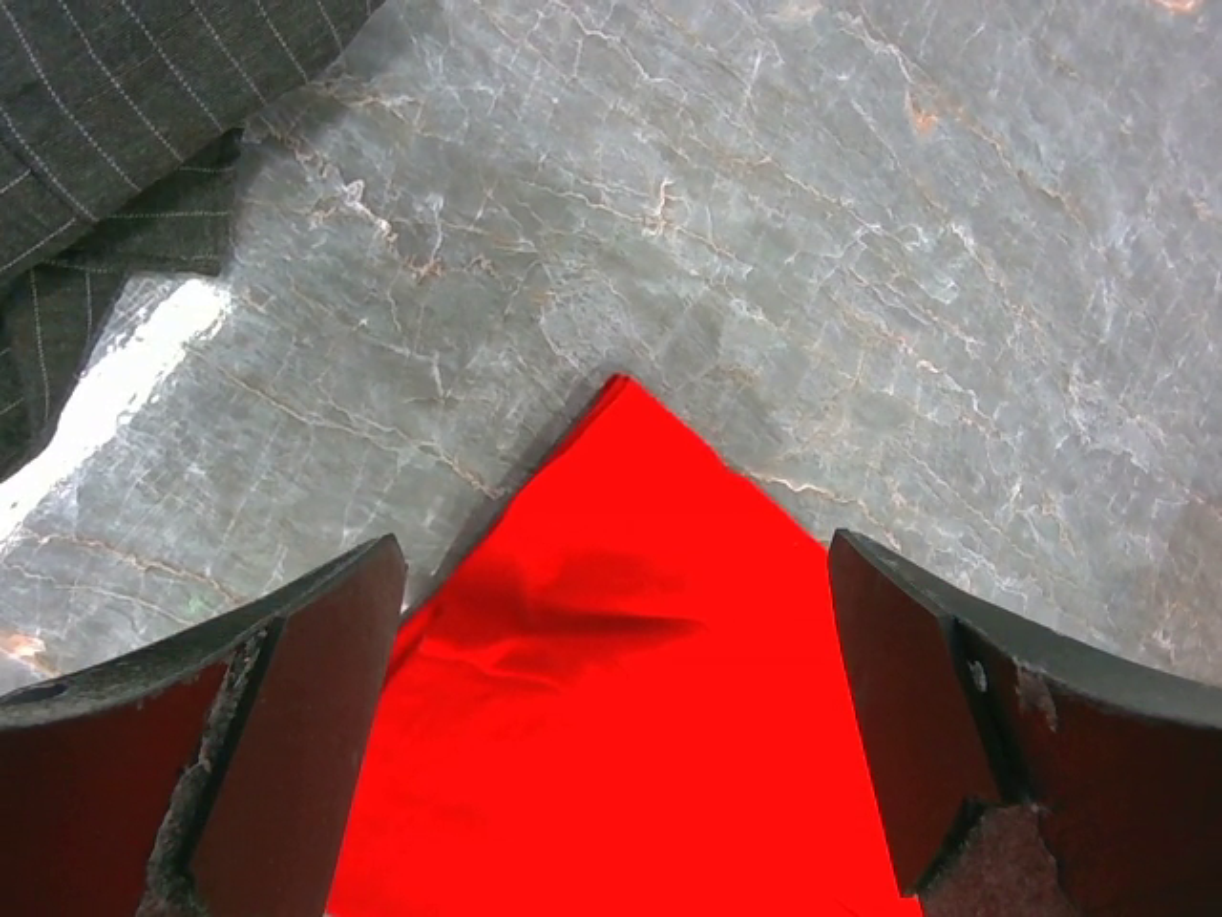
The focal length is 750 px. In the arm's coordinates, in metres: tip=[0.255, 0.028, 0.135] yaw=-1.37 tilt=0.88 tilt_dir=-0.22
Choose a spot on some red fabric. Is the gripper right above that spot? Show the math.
Red fabric: at (617, 730)
Where the gripper would land: (458, 482)
Gap right in the image ≈ 0.059 m
Gap up in the image ≈ -0.103 m
Image right, in the arm's axes = (cos(yaw), sin(yaw)) = (cos(-1.37), sin(-1.37)) = (0.199, -0.980)
Image up, in the arm's axes = (-sin(yaw), cos(yaw)) = (0.980, 0.199)
Move = gap right × image right + gap up × image up = 0.059 × (0.199, -0.980) + (-0.103) × (0.980, 0.199) = (-0.089, -0.078) m
Target = tip + move = (0.255, 0.028) + (-0.089, -0.078) = (0.166, -0.050) m
Length of the move = √((-0.089)² + (-0.078)²) = 0.118 m
Lined up (within 0.02 m)? 0.118 ≥ 0.02, so no
